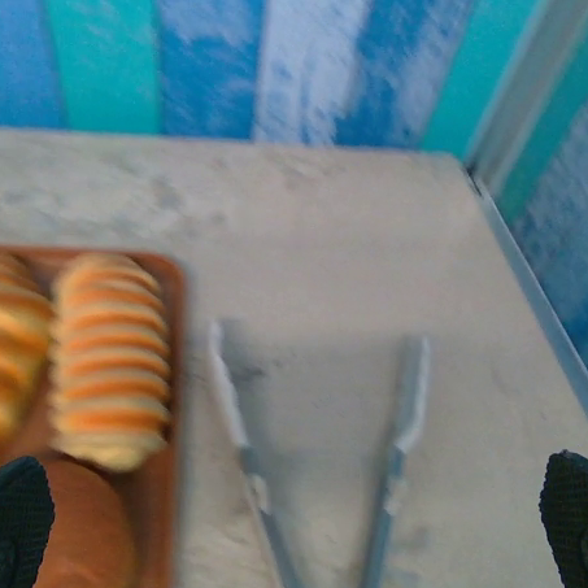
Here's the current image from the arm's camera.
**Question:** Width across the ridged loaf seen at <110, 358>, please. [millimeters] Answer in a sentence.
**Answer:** The width across the ridged loaf seen at <110, 358> works out to 67 mm.

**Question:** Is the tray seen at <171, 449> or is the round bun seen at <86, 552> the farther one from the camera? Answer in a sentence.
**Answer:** Of the tray seen at <171, 449> and the round bun seen at <86, 552>, the camera is farther from the tray.

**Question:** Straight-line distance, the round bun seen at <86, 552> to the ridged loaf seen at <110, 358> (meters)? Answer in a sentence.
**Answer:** The 3D distance between the round bun seen at <86, 552> and the ridged loaf seen at <110, 358> comes to 0.104 m.

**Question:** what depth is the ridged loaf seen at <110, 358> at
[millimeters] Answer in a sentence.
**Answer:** The ridged loaf seen at <110, 358> sits 291 mm from the camera.

